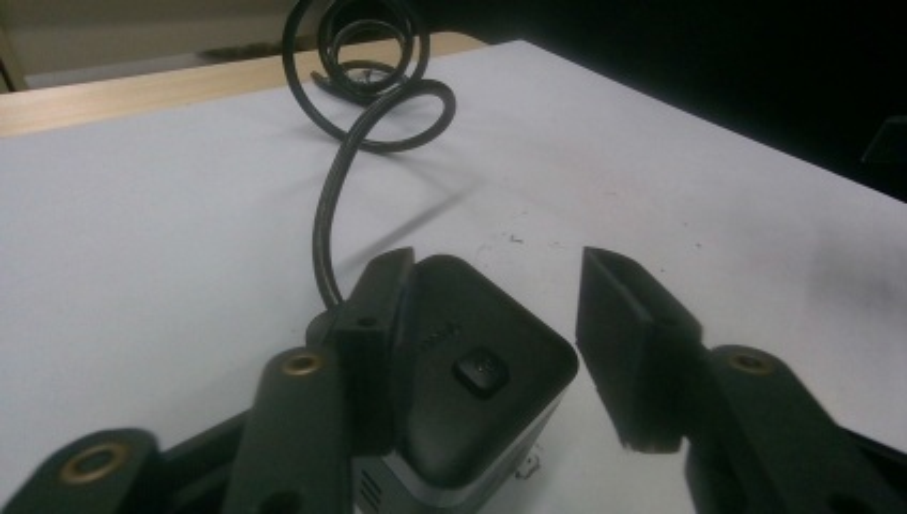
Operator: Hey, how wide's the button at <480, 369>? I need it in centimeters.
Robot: 1.2cm
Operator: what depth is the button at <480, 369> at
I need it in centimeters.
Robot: 12.3cm
